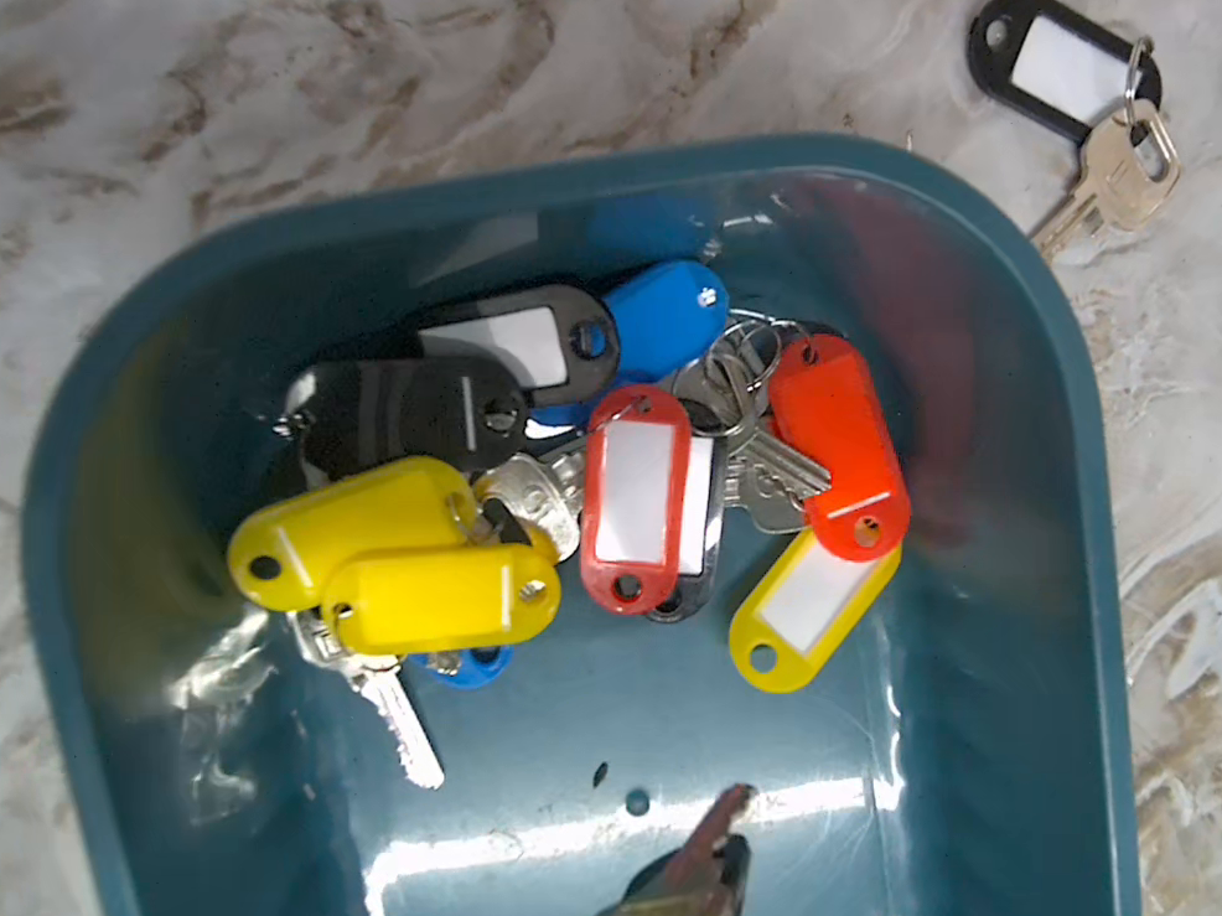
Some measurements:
the black-tagged key at pixel 1051,65 measured length ... 3.9 centimetres
the dark-tagged key at pixel 448,405 length estimate ... 4.7 centimetres
